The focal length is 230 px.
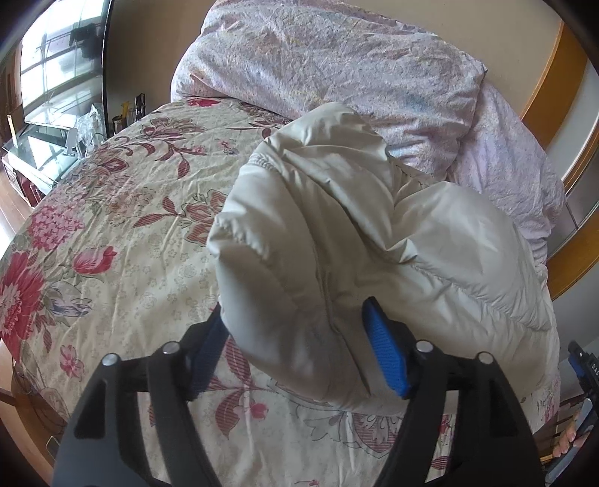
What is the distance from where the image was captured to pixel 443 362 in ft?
0.199

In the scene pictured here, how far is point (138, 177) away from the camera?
0.207 metres

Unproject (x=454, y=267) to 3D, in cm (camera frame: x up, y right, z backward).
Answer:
(-1.5, 10.3, -12.7)

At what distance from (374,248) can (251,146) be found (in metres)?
0.245

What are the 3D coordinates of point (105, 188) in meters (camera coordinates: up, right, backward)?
(0.062, -0.212, -0.181)

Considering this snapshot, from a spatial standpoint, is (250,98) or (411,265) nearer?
(411,265)

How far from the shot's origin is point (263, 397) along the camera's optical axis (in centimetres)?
13.1

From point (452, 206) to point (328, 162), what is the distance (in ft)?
0.420

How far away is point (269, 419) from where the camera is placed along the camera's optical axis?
12.2 cm

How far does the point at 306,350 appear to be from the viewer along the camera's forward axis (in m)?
0.087

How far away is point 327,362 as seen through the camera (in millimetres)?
90

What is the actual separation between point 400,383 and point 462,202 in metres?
0.181

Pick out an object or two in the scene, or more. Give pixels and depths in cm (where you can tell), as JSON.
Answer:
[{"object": "cream puffer jacket", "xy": [374, 240], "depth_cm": 12.9}, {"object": "floral bedspread", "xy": [112, 224], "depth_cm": 16.3}, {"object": "lilac pillow", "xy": [337, 64], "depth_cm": 33.1}, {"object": "wooden headboard", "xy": [542, 78]}]

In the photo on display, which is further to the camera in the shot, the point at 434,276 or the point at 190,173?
the point at 190,173

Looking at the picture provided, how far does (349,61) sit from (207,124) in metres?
0.290

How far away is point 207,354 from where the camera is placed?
0.076m

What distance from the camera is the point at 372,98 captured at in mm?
351

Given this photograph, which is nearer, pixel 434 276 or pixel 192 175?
pixel 434 276
